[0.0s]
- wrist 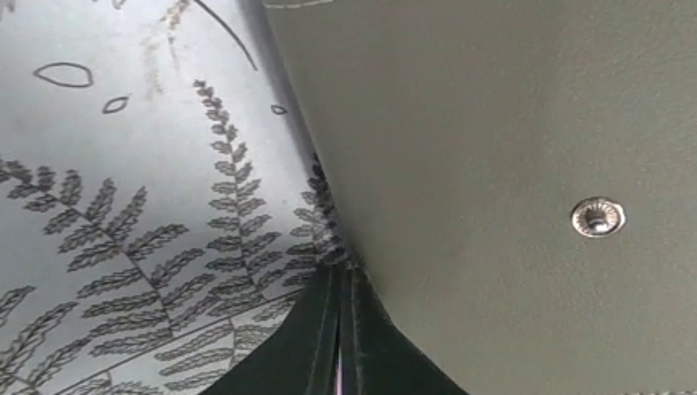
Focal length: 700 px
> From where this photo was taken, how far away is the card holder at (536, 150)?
11.7 centimeters.
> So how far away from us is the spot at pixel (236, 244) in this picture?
13.6 centimeters.
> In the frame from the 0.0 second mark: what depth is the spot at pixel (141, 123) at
11.8 centimeters.
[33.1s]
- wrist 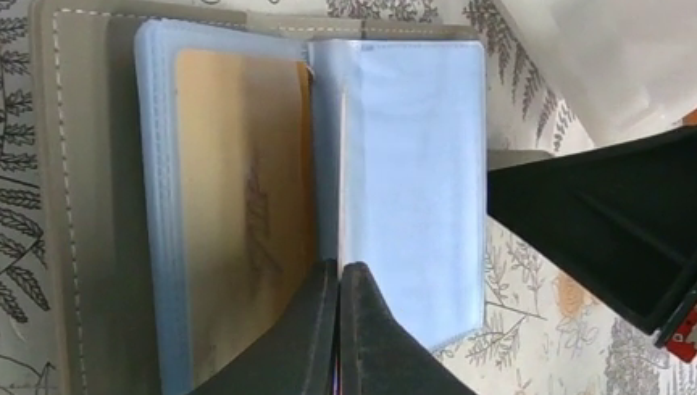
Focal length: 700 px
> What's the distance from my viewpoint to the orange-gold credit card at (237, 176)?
13.6 centimeters.
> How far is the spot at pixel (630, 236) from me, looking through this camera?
22.2 centimeters.
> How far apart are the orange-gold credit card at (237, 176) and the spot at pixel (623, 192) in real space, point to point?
14.2 centimeters.
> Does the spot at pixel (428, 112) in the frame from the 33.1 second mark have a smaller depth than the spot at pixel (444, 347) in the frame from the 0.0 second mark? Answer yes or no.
No.
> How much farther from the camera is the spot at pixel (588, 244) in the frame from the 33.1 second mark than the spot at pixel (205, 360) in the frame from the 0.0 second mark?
8.9 centimeters.
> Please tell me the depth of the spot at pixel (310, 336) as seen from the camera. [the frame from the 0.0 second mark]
10.2 centimeters.
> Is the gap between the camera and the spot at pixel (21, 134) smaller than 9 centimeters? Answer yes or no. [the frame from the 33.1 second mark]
No.
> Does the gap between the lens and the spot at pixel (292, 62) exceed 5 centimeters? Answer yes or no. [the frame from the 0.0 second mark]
Yes.
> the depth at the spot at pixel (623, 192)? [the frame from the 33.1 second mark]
22.5 centimeters.
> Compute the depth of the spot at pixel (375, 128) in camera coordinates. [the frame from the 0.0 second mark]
12.3 centimeters.
